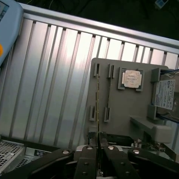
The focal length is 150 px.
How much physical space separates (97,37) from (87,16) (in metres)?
0.927

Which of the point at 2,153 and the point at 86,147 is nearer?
the point at 86,147

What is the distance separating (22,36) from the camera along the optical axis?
15.06 inches

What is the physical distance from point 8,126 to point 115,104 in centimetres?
28.6

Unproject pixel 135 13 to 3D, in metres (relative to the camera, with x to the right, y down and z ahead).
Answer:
(0.386, -0.632, 1.216)

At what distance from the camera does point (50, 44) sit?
386 mm

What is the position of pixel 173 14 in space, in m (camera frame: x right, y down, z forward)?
(0.719, -0.646, 1.244)

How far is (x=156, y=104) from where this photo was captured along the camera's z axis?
0.350 meters

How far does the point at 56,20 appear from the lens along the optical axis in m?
0.387

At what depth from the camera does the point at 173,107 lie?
0.937ft

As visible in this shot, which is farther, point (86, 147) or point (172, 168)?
point (86, 147)

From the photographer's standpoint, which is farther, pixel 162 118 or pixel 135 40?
pixel 135 40

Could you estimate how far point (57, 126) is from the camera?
1.261 feet

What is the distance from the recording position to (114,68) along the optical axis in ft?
1.188

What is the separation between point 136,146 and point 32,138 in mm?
258

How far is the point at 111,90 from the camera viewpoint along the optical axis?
1.254 ft

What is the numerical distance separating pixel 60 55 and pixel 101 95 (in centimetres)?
15.1
